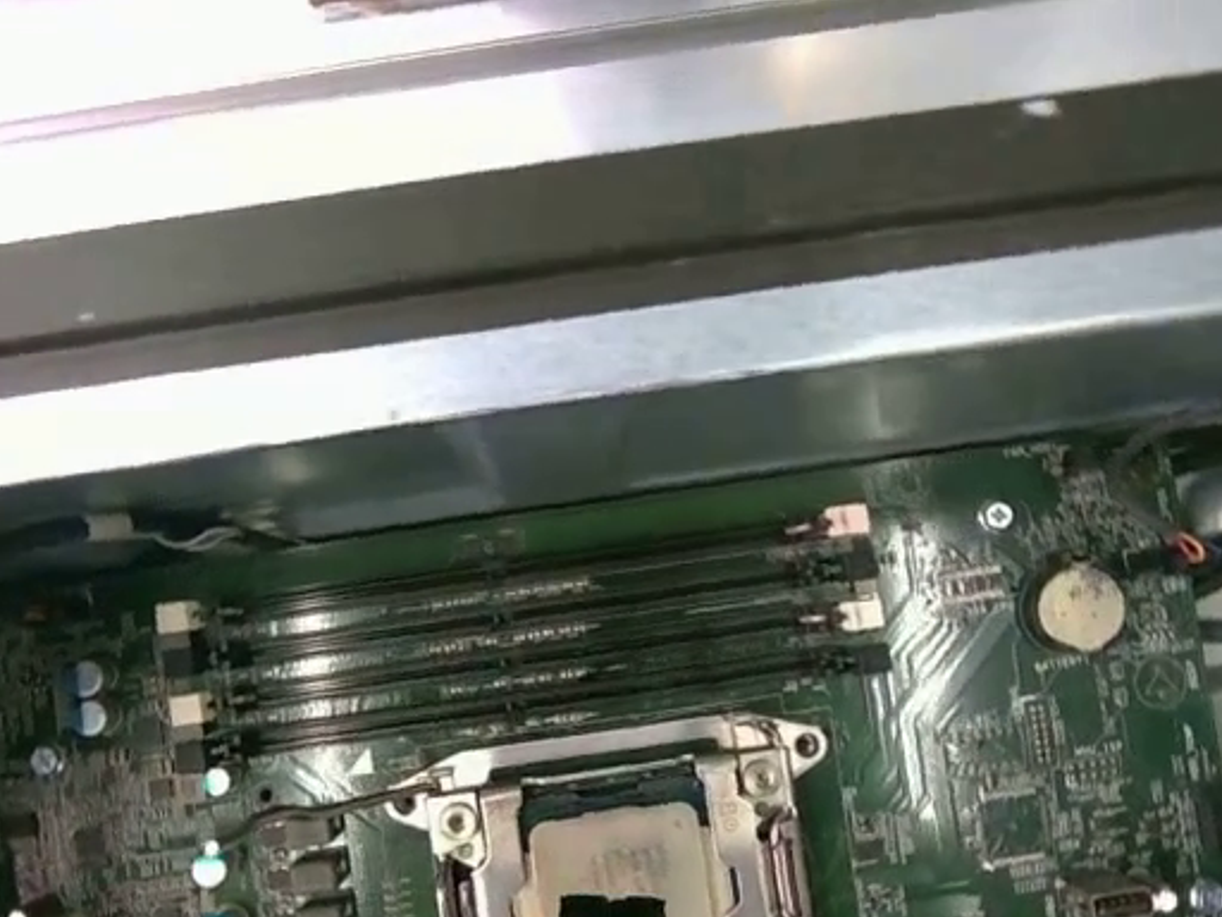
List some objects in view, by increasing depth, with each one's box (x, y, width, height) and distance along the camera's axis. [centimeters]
cylindrical capacitor: [69, 700, 43, 38]; 21.2 cm
cylindrical capacitor: [67, 659, 43, 41]; 21.3 cm

